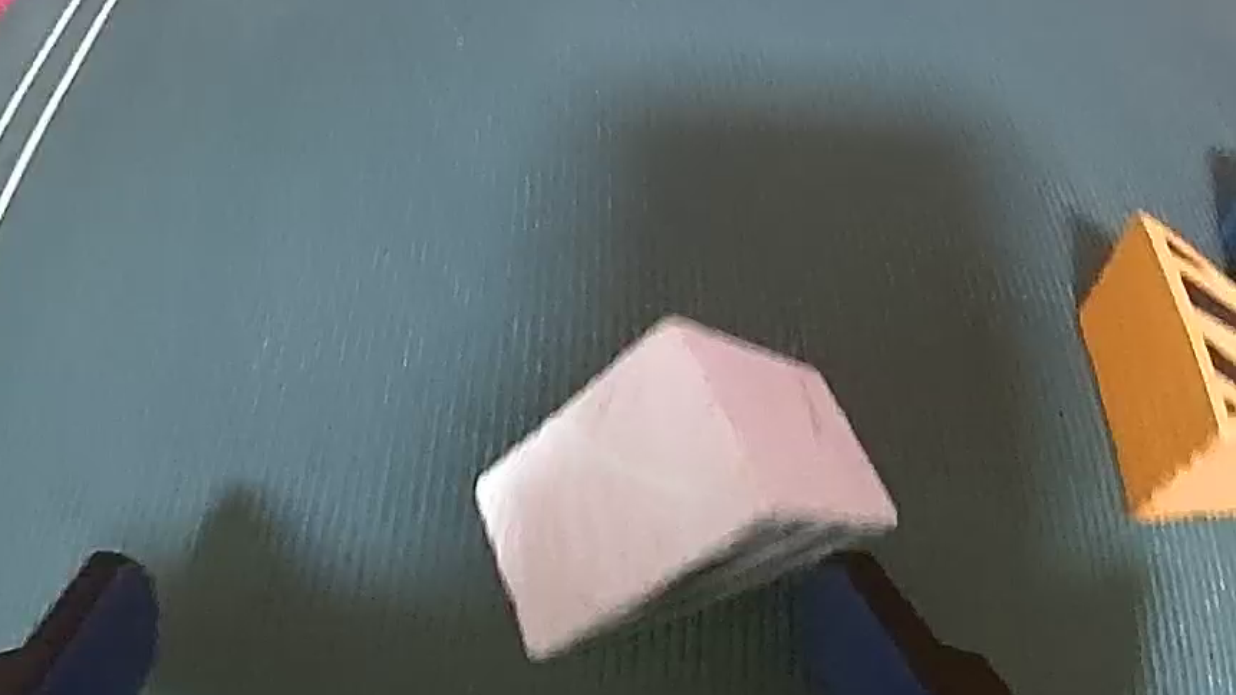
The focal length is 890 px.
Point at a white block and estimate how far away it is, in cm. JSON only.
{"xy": [708, 467], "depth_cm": 10.1}
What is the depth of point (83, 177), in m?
0.191
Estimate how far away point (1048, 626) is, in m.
0.109
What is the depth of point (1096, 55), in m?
0.185
